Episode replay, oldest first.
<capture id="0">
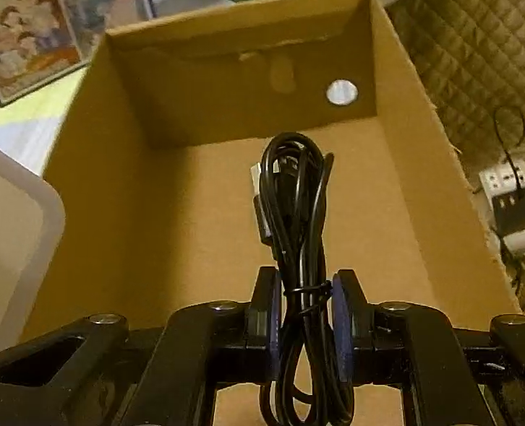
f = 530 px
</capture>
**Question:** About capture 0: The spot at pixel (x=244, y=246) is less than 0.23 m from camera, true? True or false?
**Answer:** False.

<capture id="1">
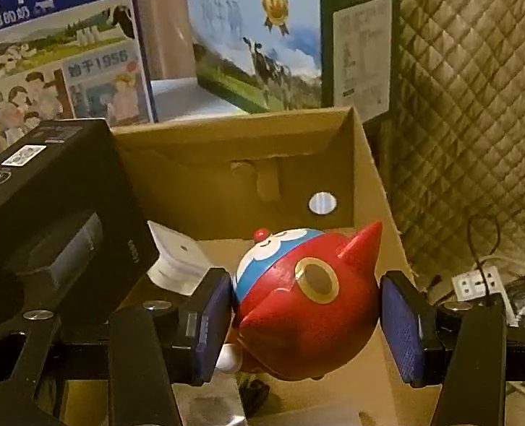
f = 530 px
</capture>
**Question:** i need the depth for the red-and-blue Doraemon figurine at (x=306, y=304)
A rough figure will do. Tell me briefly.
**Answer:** The depth is 0.13 m.

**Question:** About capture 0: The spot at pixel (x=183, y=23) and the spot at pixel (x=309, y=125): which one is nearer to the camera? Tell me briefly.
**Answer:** Pretty sure it's the spot at pixel (x=183, y=23).

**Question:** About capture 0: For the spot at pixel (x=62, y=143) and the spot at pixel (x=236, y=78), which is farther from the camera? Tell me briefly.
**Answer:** That's the spot at pixel (x=236, y=78).

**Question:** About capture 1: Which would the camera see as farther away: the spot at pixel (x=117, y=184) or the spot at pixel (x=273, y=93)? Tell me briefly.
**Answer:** The spot at pixel (x=273, y=93), I'd say.

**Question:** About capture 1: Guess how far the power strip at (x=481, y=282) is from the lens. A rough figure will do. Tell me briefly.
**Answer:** Close to 0.76 m.

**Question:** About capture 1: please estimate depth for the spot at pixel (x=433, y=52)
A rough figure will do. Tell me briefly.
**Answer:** 0.70 m from the camera.

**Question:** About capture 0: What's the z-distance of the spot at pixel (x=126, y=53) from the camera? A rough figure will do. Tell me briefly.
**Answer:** Approximately 0.41 m.

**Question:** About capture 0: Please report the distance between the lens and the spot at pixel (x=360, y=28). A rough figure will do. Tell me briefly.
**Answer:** About 0.40 m.

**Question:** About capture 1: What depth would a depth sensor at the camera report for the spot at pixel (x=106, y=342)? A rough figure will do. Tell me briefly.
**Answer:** Looks like 0.09 m.

